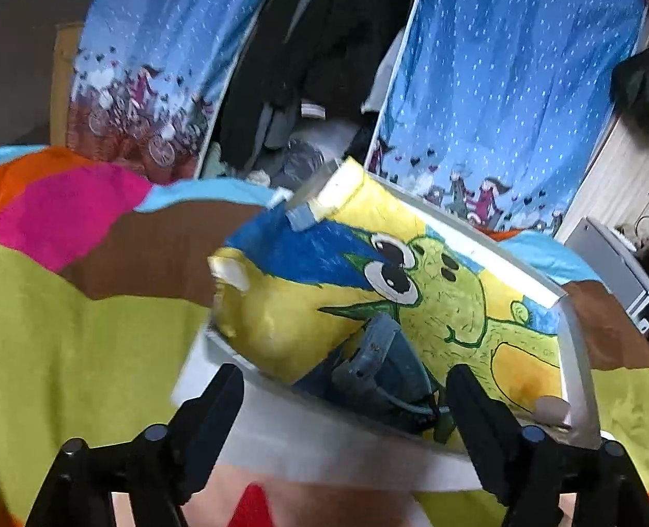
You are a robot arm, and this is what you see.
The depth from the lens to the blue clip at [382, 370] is 6.9 in.
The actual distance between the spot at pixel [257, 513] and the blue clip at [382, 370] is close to 4.6 in.
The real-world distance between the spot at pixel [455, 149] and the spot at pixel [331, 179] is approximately 24.5 in.
